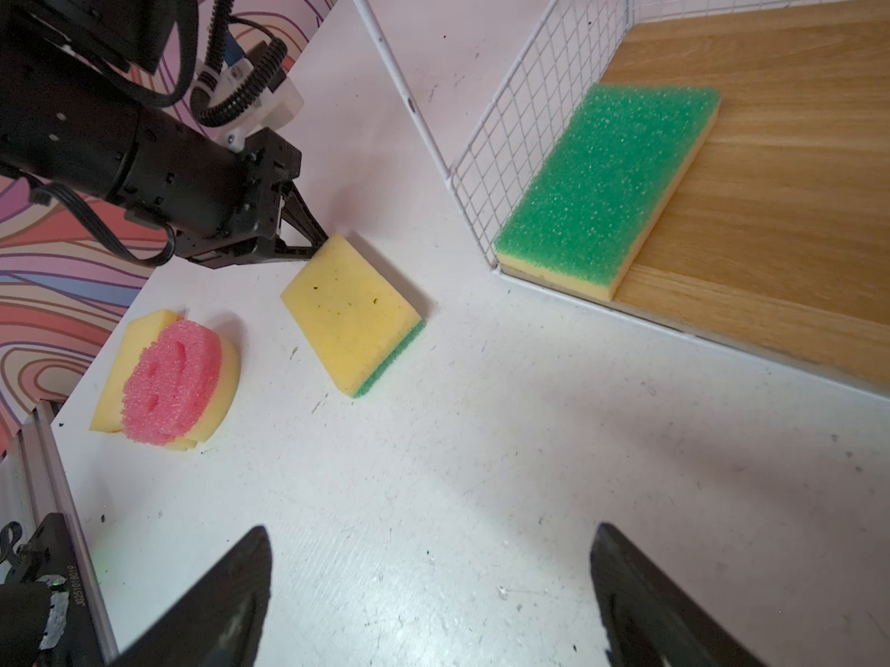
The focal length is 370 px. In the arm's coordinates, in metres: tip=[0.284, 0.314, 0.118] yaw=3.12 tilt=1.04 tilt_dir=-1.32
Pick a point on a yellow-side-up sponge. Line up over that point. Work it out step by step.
Yellow-side-up sponge: at (352, 306)
Where the gripper would land: (525, 553)
Offset right in the picture ≈ -0.101 m
Offset up in the picture ≈ 0.146 m
Picture right, in the arm's axes = (cos(yaw), sin(yaw)) = (cos(3.12), sin(3.12)) = (-1.000, 0.022)
Picture up, in the arm's axes = (-sin(yaw), cos(yaw)) = (-0.022, -1.000)
Move = offset right * picture right + offset up * picture up = -0.101 * (-1.000, 0.022) + 0.146 * (-0.022, -1.000) = (0.098, -0.148) m
Goal = tip + move = (0.284, 0.314) + (0.098, -0.148) = (0.382, 0.166) m
Distance to move = sqrt(0.098^2 + (-0.148)^2) = 0.178 m
Lined up already (within 0.02 m)? 0.178 >= 0.02, so no
